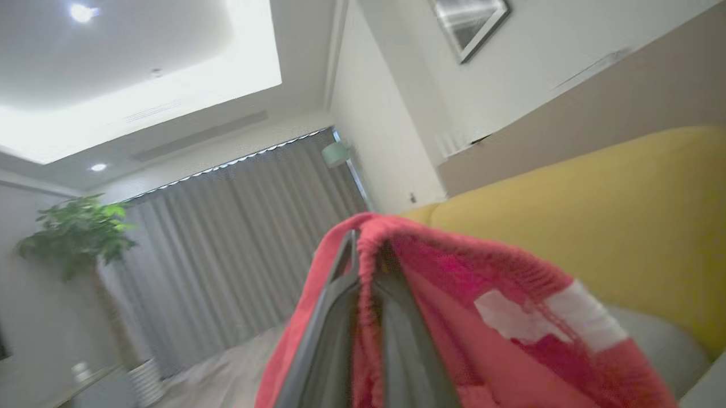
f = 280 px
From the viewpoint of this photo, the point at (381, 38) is 191.6 centimeters away.
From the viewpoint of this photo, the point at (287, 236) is 345.1 centimeters away.
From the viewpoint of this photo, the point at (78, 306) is 230.0 centimeters away.
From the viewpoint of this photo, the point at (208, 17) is 194.2 centimeters away.
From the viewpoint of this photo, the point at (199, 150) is 337.8 centimeters away.
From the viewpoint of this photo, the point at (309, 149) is 369.8 centimeters away.
